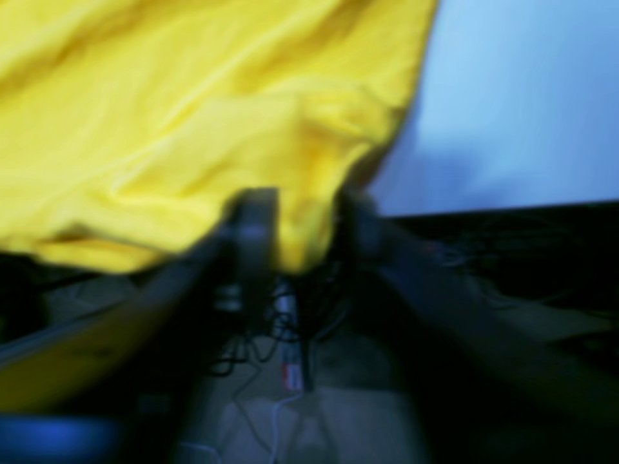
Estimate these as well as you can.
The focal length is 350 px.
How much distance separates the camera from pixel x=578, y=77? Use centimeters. 15.5 cm
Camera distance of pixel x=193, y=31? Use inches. 7.0 in
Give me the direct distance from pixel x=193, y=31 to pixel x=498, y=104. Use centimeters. 15.3 cm
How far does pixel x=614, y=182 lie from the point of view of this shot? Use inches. 6.1 in
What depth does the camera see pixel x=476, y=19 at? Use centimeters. 16.3 cm
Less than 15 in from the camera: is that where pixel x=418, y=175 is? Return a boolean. true
